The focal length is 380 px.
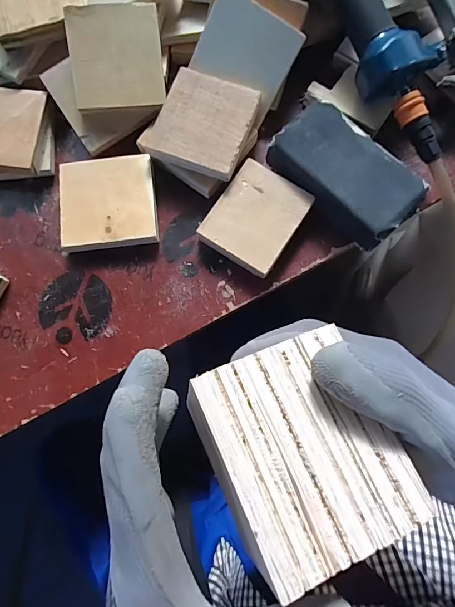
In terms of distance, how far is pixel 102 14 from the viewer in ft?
1.159

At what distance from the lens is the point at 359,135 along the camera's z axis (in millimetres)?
356

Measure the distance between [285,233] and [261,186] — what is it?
0.051 m

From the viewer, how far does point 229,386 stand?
0.169 metres

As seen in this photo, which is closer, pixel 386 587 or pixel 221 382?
pixel 221 382

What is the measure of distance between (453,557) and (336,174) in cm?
33.8

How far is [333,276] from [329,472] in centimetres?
86.8

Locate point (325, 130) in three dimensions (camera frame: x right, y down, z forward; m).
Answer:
(0.091, -0.161, 0.356)

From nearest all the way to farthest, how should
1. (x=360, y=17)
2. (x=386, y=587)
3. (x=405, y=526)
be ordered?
1. (x=405, y=526)
2. (x=386, y=587)
3. (x=360, y=17)

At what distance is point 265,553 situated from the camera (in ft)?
0.478

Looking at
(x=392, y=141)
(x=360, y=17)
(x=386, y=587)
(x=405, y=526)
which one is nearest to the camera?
(x=405, y=526)

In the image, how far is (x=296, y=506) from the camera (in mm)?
154

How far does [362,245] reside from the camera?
0.364 meters

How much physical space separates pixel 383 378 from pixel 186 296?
0.236m

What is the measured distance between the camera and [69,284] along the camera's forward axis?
371 millimetres

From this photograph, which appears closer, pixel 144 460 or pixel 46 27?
pixel 144 460

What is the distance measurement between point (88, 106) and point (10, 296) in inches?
7.77

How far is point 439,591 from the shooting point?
29.9 centimetres

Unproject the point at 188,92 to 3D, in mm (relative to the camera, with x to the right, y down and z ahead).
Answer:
(-38, -203, 367)

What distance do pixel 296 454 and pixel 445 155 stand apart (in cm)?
36.8

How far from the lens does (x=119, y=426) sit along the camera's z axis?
0.162 m

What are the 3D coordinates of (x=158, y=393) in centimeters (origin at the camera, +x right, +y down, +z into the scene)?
(-3.6, 4.6, 19.6)

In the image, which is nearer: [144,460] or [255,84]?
[144,460]
